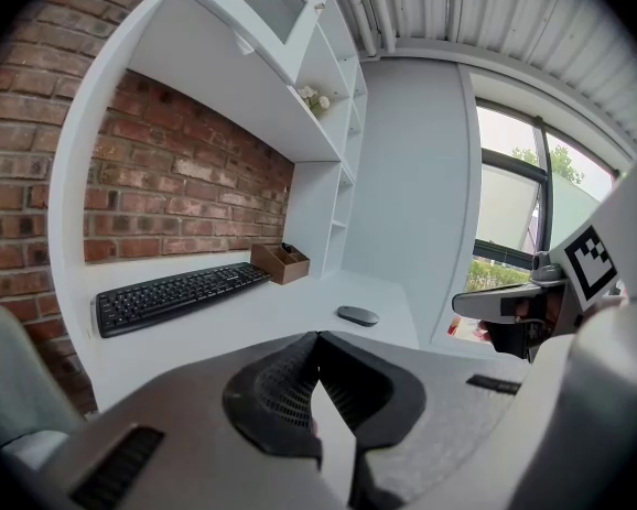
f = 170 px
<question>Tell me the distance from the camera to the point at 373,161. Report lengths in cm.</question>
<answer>107.5 cm or so.</answer>
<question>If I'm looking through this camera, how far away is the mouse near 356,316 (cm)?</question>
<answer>Roughly 39.3 cm from the viewpoint.</answer>
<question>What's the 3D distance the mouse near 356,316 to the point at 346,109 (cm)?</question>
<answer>Roughly 81.1 cm.</answer>
